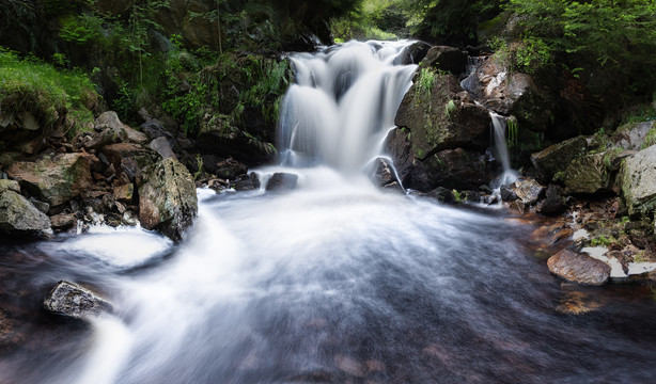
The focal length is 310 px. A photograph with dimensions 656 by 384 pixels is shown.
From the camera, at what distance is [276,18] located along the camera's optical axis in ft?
38.7

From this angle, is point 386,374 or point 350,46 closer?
point 386,374

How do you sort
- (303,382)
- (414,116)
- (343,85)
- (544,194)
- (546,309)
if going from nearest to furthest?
(303,382), (546,309), (544,194), (414,116), (343,85)

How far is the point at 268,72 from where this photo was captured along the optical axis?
888 centimetres

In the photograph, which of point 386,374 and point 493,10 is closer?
point 386,374

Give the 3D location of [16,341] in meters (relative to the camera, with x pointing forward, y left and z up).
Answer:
(2.40, 2.40, -1.16)

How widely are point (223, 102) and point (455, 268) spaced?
7398 millimetres

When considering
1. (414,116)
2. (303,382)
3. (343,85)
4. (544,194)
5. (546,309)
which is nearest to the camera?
(303,382)

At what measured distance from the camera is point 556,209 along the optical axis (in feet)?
18.7

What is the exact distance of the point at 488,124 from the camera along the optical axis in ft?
23.2

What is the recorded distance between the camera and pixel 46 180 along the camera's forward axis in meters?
4.30

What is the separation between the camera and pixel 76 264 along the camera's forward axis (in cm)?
358

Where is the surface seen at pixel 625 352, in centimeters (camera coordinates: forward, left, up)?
(259, -247, -134)

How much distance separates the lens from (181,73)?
8.98 metres

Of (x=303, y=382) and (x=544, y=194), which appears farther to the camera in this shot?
(x=544, y=194)

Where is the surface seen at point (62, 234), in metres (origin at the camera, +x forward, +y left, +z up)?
(4.11, 3.50, -0.56)

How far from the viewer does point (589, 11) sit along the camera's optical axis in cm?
529

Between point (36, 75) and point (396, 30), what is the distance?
76.4ft

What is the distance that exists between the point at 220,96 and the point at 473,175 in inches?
273

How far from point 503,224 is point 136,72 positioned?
977 centimetres

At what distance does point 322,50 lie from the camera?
12.5m

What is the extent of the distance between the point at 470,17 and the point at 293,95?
7.29 m

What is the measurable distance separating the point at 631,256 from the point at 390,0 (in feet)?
55.0
